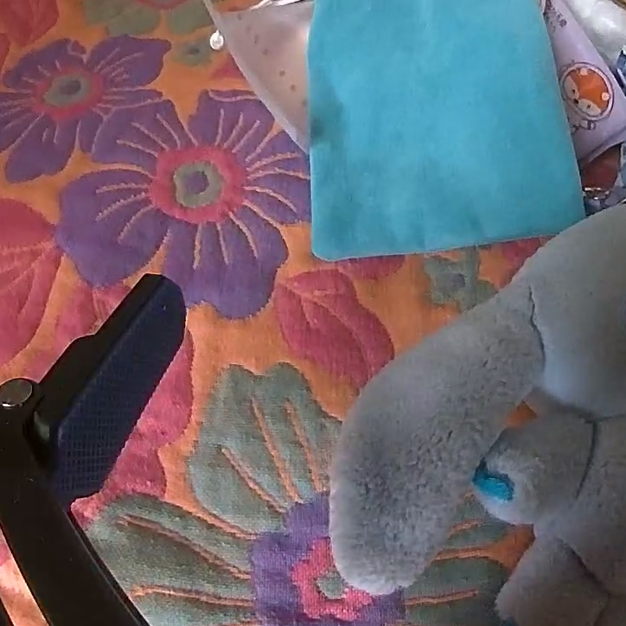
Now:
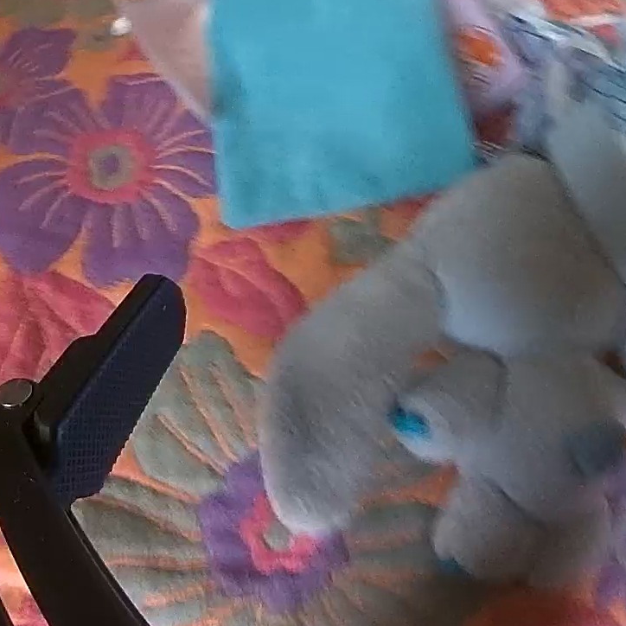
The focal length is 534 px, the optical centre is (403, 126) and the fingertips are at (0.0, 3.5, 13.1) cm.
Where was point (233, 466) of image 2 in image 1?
[295, 507]
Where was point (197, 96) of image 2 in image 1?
[292, 118]
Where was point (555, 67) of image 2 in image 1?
out of view
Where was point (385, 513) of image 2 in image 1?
[451, 571]
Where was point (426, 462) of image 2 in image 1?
[503, 523]
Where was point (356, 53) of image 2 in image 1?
[461, 84]
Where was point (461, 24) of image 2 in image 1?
[570, 60]
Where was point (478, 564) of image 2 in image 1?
out of view
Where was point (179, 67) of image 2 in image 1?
[274, 86]
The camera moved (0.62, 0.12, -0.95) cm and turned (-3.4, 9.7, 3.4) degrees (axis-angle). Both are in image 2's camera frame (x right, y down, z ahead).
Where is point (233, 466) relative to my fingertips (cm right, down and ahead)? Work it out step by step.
Same point in image 1: (295, 507)
Lens distortion: too large to triangulate
Depth by eye ≈ 12.6 cm
Right of the camera ≈ -4.9 cm
Down from the camera ≈ 9.8 cm
From the fingertips = (right, down, depth) − fingertips = (-4.9, 9.8, 12.6) − (0.0, 3.5, 13.1) = (-4.9, 6.3, -0.5) cm
Would closing now pinch that exact spot? no
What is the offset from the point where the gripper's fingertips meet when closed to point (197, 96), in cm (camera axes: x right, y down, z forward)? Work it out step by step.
Same point in image 1: (292, 118)
Lens distortion: small
Corrected for the turn = (292, 118) rotated by (3.4, -9.7, -3.4) degrees = (192, 95)
Disparity in x = 192 − 197 = -5 px, too small to triangulate
Depth by eye ≈ 20.1 cm
Right of the camera ≈ -8.2 cm
Down from the camera ≈ -1.2 cm
From the fingertips = (right, down, depth) − fingertips = (-8.2, -1.2, 20.1) − (0.0, 3.5, 13.1) = (-8.2, -4.7, 7.0) cm
Would closing now pinch that exact spot? no
